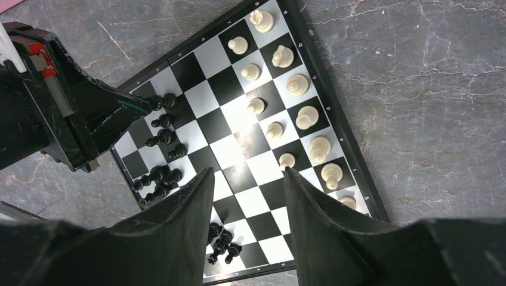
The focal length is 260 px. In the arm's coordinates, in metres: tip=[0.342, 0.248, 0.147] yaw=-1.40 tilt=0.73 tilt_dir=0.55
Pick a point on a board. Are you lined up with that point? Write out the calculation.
Board: pixel (196, 72)
Going straight down, the gripper lands at: (286, 136)
Offset right in the picture ≈ -0.096 m
Offset up in the picture ≈ 0.064 m
Picture right, in the arm's axes = (cos(yaw), sin(yaw)) = (cos(-1.40), sin(-1.40)) = (0.170, -0.985)
Picture up, in the arm's axes = (-sin(yaw), cos(yaw)) = (0.985, 0.170)
Move = offset right × picture right + offset up × picture up = -0.096 × (0.170, -0.985) + 0.064 × (0.985, 0.170) = (0.047, 0.105) m
New position = tip + move = (0.342, 0.248) + (0.047, 0.105) = (0.389, 0.353) m
Length of the move = √(0.047² + 0.105²) = 0.115 m
Lined up (within 0.02 m)? 0.115 ≥ 0.02, so no
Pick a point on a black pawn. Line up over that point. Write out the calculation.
Black pawn: pixel (178, 153)
Going straight down, the gripper lands at: (286, 136)
Offset right in the picture ≈ -0.121 m
Offset up in the picture ≈ -0.024 m
Picture right, in the arm's axes = (cos(yaw), sin(yaw)) = (cos(-1.40), sin(-1.40)) = (0.170, -0.985)
Picture up, in the arm's axes = (-sin(yaw), cos(yaw)) = (0.985, 0.170)
Move = offset right × picture right + offset up × picture up = -0.121 × (0.170, -0.985) + (-0.024) × (0.985, 0.170) = (-0.044, 0.115) m
New position = tip + move = (0.342, 0.248) + (-0.044, 0.115) = (0.298, 0.363) m
Length of the move = √((-0.044)² + 0.115²) = 0.123 m
Lined up to begin with (within 0.02 m)? 0.123 ≥ 0.02, so no
